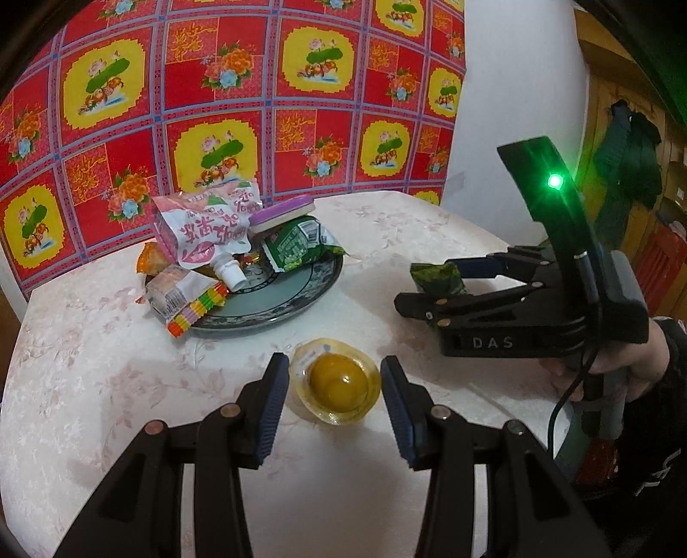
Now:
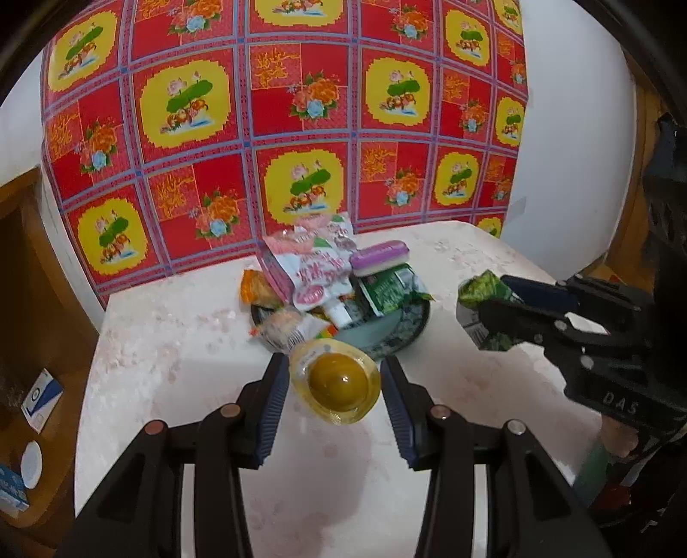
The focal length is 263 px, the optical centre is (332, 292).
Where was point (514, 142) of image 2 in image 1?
[450, 113]
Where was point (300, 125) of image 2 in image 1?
[212, 96]
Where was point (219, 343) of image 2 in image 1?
[116, 321]
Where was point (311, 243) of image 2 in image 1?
[206, 202]
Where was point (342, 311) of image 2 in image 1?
[235, 269]
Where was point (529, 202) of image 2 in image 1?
[469, 177]
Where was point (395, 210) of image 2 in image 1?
[316, 181]
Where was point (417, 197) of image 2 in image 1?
[341, 167]
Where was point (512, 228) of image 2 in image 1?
[452, 203]
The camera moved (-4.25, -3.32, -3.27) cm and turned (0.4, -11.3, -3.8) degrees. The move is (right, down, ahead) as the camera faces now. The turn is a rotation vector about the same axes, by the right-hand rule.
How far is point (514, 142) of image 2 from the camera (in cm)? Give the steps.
Same point in image 1: (450, 113)
Lens distortion: too large to triangulate
Depth by eye ≈ 40.5 cm
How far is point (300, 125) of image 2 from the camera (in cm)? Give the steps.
Same point in image 1: (212, 96)
Lens distortion: too large to triangulate
Depth by eye ≈ 29.0 cm
